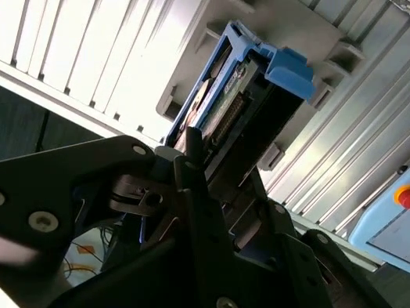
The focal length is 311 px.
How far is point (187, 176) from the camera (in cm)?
11.0
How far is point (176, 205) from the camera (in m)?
0.10
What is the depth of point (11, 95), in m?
1.31
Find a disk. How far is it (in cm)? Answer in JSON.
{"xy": [245, 85], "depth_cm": 12.7}
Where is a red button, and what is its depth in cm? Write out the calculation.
Pixel: (409, 198)
Endpoints: (407, 184), (407, 208)
Size in the image = 208 - 184 = 24 px
Actual size ~ 3.7 cm
Depth = focal length * actual size / size in the image = 311 * 3.7 / 24 = 47.9 cm
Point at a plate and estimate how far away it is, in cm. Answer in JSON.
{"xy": [272, 22], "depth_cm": 39.0}
